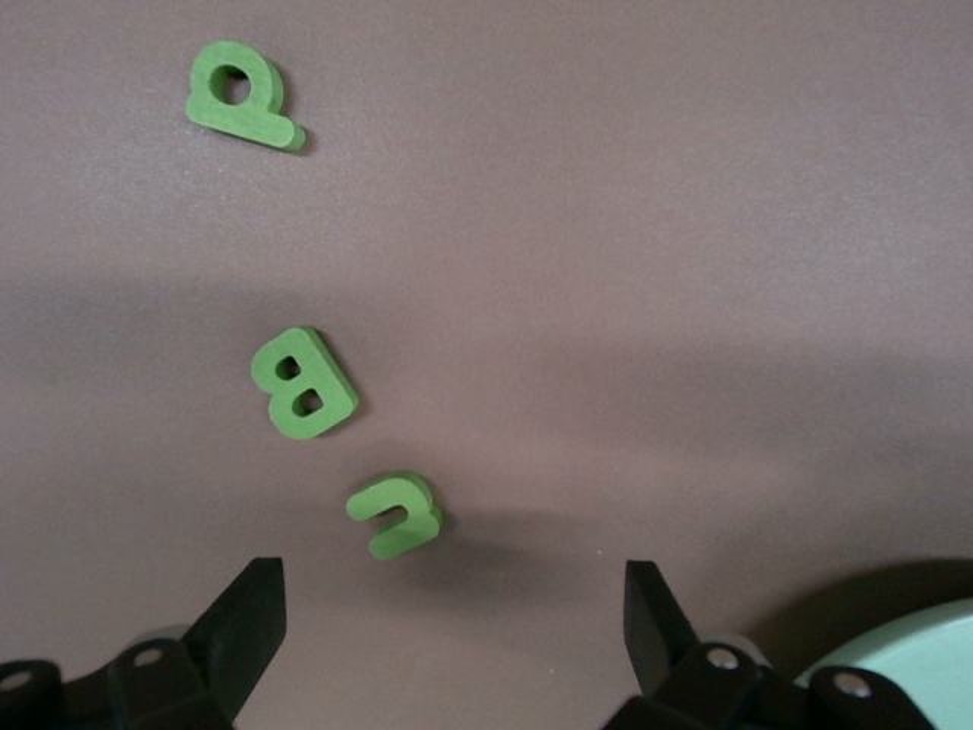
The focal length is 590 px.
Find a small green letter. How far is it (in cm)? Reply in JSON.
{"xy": [420, 519], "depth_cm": 18.1}
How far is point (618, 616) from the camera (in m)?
0.192
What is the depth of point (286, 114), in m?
0.171
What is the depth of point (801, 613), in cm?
18.8
